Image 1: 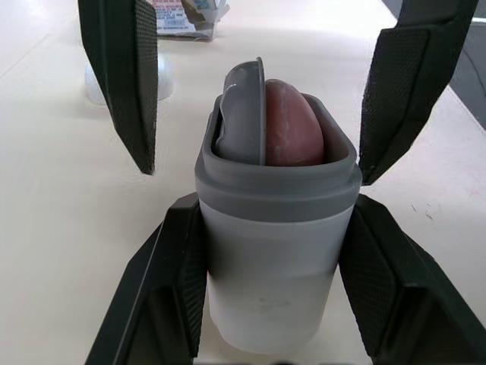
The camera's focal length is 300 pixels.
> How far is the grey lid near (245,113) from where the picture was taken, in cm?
7.4 centimetres
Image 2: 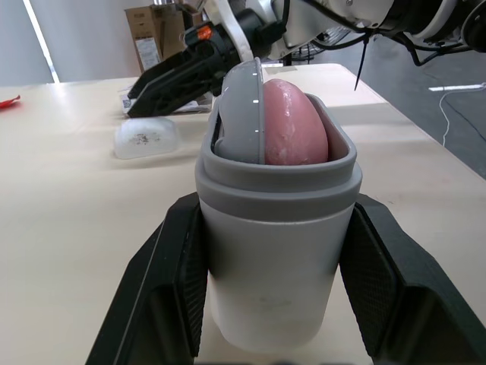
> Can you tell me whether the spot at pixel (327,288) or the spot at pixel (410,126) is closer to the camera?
the spot at pixel (327,288)
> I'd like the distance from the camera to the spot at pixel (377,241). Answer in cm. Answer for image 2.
6.8 centimetres
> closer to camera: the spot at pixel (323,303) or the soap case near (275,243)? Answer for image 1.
the soap case near (275,243)
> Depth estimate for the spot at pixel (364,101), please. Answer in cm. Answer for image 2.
38.5 centimetres
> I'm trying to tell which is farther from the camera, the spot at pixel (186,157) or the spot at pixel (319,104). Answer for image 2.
the spot at pixel (186,157)
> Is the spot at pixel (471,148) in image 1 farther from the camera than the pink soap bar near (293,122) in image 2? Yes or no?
yes
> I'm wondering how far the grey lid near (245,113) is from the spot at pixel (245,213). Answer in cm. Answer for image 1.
2.5 centimetres
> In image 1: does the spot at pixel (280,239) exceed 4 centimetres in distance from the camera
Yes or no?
yes
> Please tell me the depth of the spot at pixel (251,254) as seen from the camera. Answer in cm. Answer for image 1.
7.3 centimetres
